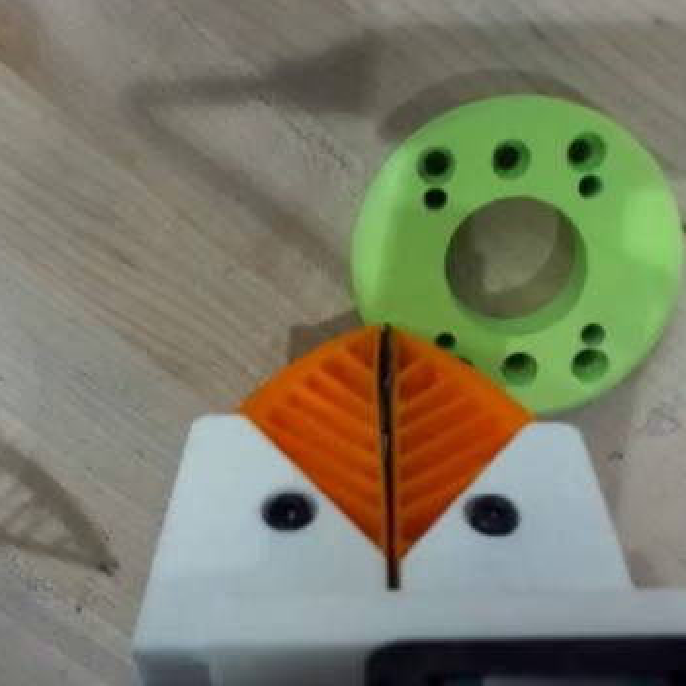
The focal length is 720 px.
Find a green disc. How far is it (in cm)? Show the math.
Pixel: (557, 352)
Endpoints: (386, 165), (666, 317)
Span in pixels = √((666 − 386)² + (317 − 165)²) = 319 px
True span ≈ 8.6 cm
Distance from the camera = focal length × true span / span in pixels = 720 × 8.6 / 319 = 19.4 cm
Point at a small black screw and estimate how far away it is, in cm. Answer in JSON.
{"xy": [489, 509], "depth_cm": 13.9}
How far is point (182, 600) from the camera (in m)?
0.114
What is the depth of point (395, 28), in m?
0.197
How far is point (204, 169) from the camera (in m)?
0.210
